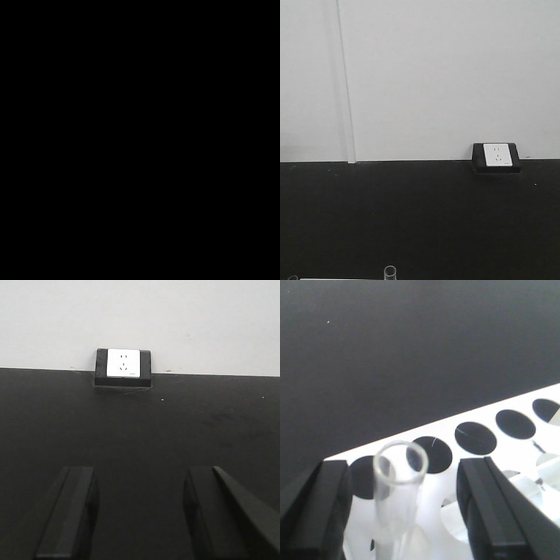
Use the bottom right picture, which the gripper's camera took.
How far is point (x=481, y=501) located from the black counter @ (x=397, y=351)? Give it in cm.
Roughly 31.2 centimeters.
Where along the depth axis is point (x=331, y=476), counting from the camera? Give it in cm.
Roughly 10.1 centimeters.
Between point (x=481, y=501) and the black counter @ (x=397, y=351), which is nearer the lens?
Point (x=481, y=501).
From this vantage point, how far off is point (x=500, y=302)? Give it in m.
Roughly 0.496 meters.
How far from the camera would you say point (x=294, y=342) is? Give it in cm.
Roughly 35.7 centimeters.
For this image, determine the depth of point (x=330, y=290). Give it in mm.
Roughly 458 millimeters.
